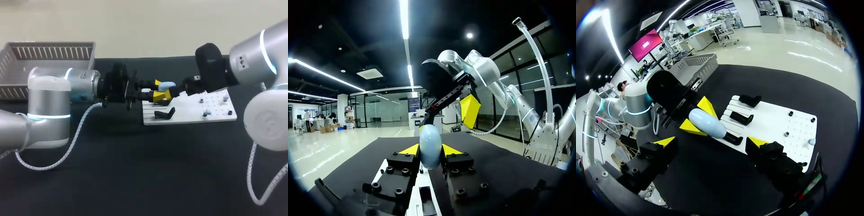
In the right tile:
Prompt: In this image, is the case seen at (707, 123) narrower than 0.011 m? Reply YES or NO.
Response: NO

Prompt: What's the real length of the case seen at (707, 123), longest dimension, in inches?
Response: 2.2

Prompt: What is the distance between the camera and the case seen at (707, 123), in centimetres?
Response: 11.5

